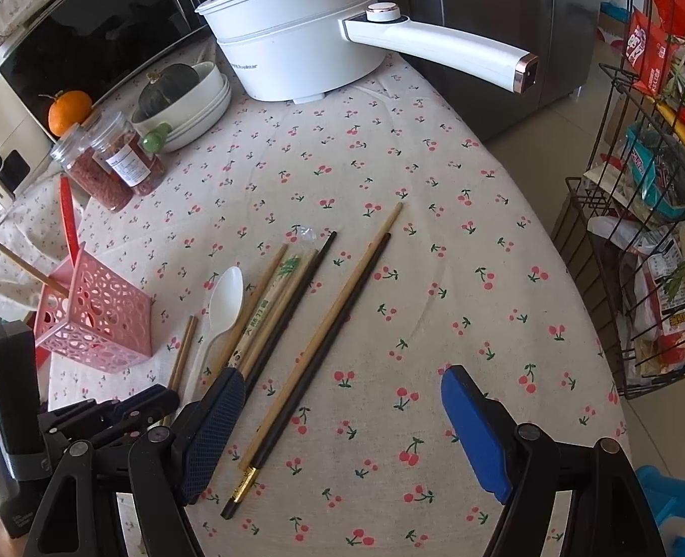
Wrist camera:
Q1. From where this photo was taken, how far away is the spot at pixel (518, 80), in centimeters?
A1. 17.8 centimeters

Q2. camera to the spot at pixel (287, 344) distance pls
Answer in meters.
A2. 0.218 meters

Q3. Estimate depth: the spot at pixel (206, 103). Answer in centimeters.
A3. 34.5 centimeters

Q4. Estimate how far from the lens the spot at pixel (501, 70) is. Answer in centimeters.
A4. 18.2 centimeters

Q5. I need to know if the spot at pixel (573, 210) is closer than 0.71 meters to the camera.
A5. yes

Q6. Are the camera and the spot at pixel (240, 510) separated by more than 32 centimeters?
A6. no

